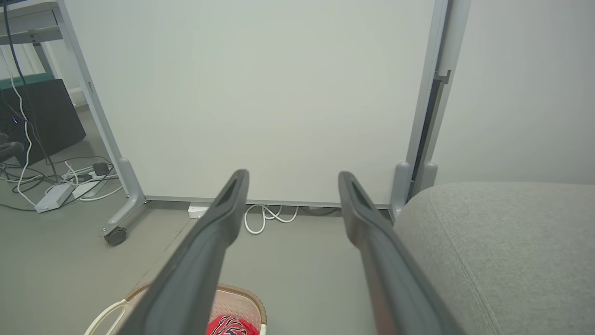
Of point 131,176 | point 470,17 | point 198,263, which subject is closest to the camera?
point 198,263

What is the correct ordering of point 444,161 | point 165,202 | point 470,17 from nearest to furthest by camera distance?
point 470,17
point 444,161
point 165,202

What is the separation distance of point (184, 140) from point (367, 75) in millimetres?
583

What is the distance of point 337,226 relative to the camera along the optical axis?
0.784m

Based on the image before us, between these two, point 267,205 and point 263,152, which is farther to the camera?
point 267,205

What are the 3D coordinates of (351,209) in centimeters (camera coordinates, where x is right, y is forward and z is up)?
(2.0, 8.4, -1.6)

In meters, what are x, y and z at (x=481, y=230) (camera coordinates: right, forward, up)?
(0.239, 0.284, -0.083)

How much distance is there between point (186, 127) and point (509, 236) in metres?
0.778

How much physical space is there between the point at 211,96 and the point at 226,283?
52.7 cm

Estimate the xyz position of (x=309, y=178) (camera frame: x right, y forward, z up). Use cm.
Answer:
(4.5, 74.2, -4.1)

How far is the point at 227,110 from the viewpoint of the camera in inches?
26.19

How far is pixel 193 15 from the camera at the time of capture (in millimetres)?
557

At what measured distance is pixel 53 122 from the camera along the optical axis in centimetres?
143.5

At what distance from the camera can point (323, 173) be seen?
72.7 centimetres

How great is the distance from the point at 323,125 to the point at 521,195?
0.446 meters

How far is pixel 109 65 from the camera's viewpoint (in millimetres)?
643

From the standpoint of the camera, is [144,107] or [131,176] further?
[131,176]

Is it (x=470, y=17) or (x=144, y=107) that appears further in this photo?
(x=144, y=107)

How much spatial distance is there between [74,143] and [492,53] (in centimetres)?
237.9

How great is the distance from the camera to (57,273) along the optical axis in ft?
2.163

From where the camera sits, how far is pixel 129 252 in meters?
0.728

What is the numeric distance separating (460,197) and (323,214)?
1.747 feet

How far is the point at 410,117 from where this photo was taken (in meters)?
0.612
